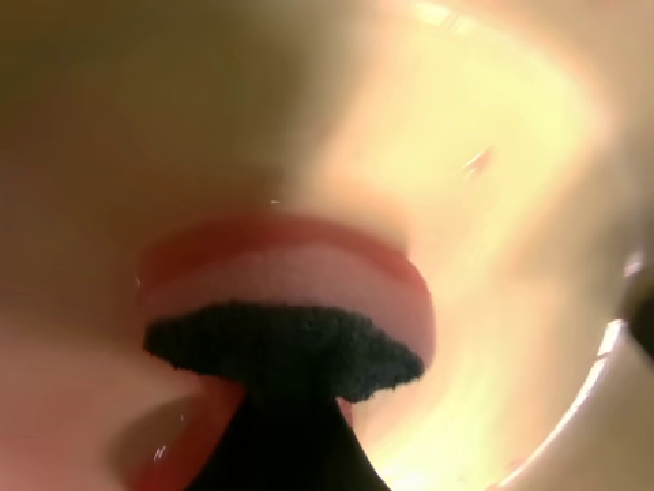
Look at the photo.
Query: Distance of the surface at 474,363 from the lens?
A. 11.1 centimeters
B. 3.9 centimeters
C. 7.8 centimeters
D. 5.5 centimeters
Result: A
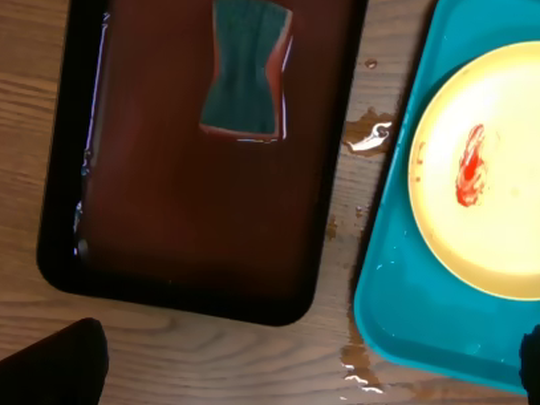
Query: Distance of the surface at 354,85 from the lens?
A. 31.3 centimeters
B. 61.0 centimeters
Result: A
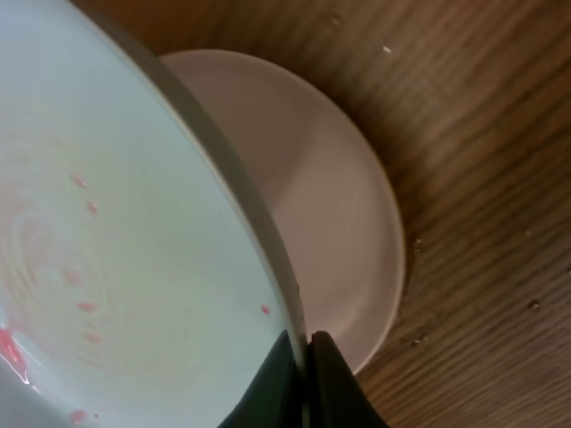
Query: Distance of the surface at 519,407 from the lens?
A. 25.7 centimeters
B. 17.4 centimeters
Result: B
